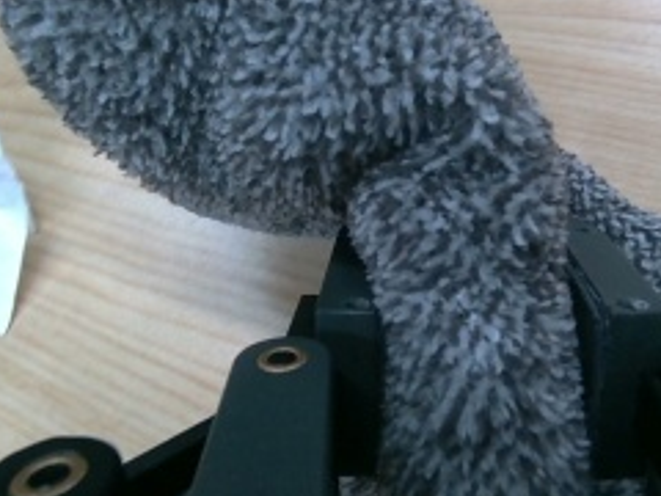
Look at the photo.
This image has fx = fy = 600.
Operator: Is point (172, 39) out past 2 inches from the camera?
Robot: Yes.
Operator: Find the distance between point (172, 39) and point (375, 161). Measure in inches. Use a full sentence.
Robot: Between point (172, 39) and point (375, 161), the distance is 1.2 inches.
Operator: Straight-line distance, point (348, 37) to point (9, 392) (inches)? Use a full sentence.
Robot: The 3D distance between point (348, 37) and point (9, 392) comes to 4.3 inches.
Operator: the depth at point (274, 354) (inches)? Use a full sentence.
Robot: The camera depth at point (274, 354) is 2.9 inches.
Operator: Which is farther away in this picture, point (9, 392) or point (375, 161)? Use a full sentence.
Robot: For point (9, 392) versus point (375, 161), the deeper object is point (9, 392).
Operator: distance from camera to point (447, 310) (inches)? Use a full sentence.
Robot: From where the picture was taken, point (447, 310) is about 2.8 inches away.
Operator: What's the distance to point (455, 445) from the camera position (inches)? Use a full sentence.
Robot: Seen from the camera, point (455, 445) lies at a depth of 2.6 inches.
